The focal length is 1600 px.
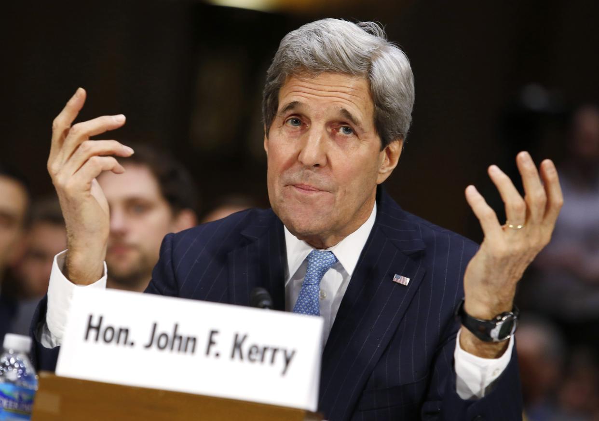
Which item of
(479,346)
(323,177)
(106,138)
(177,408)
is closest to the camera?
(177,408)

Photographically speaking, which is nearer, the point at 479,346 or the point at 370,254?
the point at 479,346

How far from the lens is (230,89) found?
12664 millimetres

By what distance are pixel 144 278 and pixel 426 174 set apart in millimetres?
4737

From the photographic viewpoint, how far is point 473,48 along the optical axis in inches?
450

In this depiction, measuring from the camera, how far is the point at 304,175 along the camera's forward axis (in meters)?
4.02

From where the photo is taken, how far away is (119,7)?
11.9 metres

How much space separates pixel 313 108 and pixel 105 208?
23.0 inches

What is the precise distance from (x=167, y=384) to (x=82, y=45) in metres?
9.28

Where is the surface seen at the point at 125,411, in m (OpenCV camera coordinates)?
(-0.30, 0.35, 2.78)

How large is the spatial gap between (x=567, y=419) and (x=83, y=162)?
5.60m

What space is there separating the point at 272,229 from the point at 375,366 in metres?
0.78

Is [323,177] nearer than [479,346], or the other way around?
[479,346]

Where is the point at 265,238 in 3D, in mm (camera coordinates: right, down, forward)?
(-94, 78, 4422)

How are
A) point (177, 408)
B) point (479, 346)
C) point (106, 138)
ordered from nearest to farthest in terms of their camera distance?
point (177, 408) → point (479, 346) → point (106, 138)

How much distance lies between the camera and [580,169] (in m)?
10.1

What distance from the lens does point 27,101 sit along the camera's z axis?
1179cm

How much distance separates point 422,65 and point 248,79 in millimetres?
1780

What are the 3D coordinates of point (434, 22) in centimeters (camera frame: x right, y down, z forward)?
(97, -135, 1152)

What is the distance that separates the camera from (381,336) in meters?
3.89

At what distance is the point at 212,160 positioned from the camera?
12.5 m

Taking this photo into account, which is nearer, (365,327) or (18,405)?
(18,405)

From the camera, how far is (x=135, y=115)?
1190 centimetres
